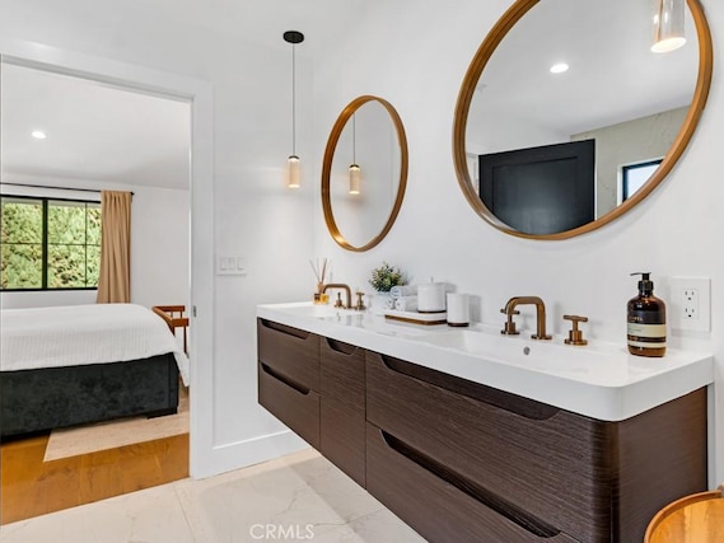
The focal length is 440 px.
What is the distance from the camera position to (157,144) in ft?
14.7

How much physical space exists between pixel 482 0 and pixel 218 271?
181 centimetres

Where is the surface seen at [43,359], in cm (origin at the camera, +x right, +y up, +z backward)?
(-221, -61, -306)

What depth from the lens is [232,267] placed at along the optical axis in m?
2.49

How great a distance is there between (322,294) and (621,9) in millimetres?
1797

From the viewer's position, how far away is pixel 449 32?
177 centimetres

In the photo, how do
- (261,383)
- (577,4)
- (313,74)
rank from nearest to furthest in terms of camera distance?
(577,4) < (261,383) < (313,74)

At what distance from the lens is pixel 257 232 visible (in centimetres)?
257

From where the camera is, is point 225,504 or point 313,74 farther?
point 313,74

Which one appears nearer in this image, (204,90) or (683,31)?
(683,31)

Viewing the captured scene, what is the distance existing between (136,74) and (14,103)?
6.41 ft

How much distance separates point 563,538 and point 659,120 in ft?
3.43

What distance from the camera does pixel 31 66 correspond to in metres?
2.03

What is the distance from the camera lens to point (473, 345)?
1.51m

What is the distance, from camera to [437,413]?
1.16 metres

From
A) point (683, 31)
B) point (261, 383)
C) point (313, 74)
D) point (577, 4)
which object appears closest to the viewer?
point (683, 31)

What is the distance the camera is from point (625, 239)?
48.2 inches

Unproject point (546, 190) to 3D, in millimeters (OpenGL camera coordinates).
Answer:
(611, 270, -1442)

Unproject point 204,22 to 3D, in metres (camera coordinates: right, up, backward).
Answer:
(-0.84, 1.33, -2.34)

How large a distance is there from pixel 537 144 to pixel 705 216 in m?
0.57

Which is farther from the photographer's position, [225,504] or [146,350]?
[146,350]

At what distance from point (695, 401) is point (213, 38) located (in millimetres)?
2662

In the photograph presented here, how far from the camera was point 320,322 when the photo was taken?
1.74 meters
